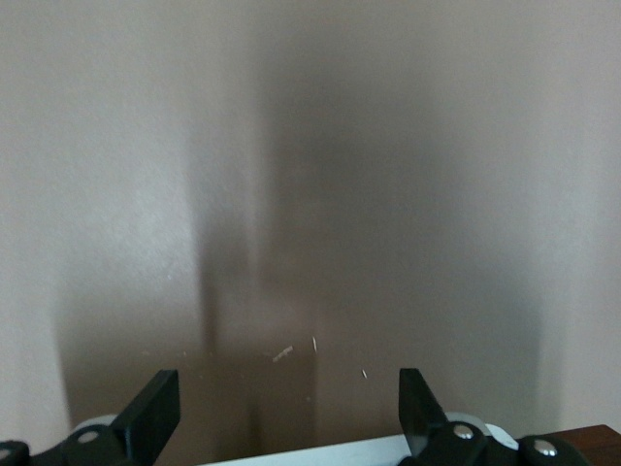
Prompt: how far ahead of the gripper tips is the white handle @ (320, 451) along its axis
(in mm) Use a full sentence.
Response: For the fingertips to be even with the white handle @ (320, 451), the arm must advance 19 millimeters.

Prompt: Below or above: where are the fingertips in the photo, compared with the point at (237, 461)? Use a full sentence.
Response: The fingertips appear above the point at (237, 461) in the photo.

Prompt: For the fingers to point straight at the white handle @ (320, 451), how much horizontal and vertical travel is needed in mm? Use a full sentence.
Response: Getting the TCP in line with the white handle @ (320, 451) takes 14 millimeters to the right and 47 millimeters down.

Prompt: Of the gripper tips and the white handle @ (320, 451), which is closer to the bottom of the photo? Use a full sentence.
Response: The white handle @ (320, 451) is closer to the bottom edge than the gripper tips.

